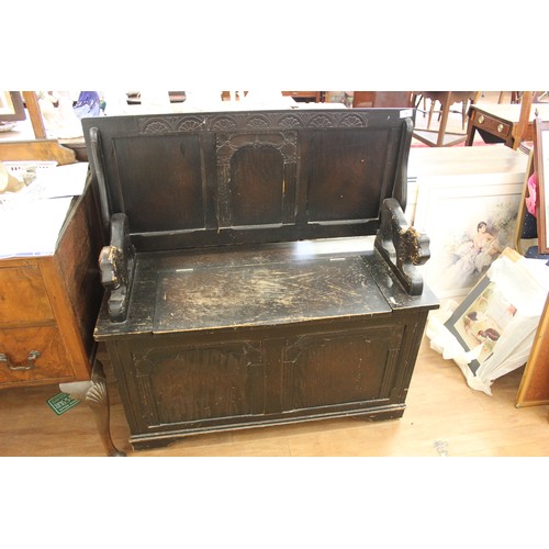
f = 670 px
1. How far does the back rest of bench at (250, 175) sit from the rectangular front panel at (260, 374)?
Options: 1.0 m | 0.6 m
0.6 m
2. Would you say the rectangular front panel at (260, 374) lies more than 0.84 m from where the camera is?
Options: Yes | No
Yes
3. What's the range from the camera to the carved arm rest at (118, 268)?
Options: 0.9 m | 1.9 m
1.9 m
4. Can you measure the monks bench at (257, 267) to the carved arm rest at (118, 268)?
Options: 0.2 m | 0.3 m | 0.5 m | 0.1 m
0.5 m
5. What's the camera depth reading for the monks bench at (257, 267)?
Options: 1.1 m | 1.5 m | 2.2 m
2.2 m
